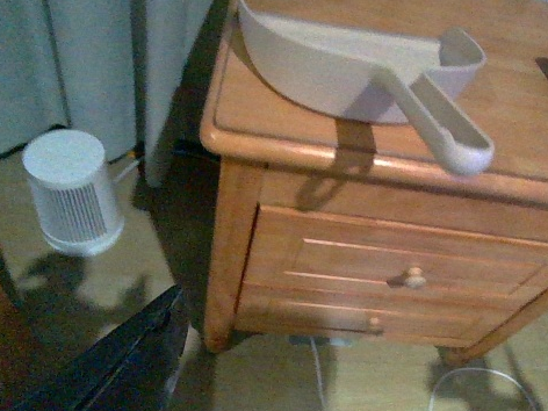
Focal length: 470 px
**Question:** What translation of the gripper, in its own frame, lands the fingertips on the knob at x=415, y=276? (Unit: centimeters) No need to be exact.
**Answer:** 8 centimeters to the right, 24 centimeters down and 32 centimeters forward.

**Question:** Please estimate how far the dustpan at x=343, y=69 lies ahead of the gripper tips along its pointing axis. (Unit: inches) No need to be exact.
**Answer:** 11 inches.

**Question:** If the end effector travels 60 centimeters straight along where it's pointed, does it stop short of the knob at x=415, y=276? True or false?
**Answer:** False.

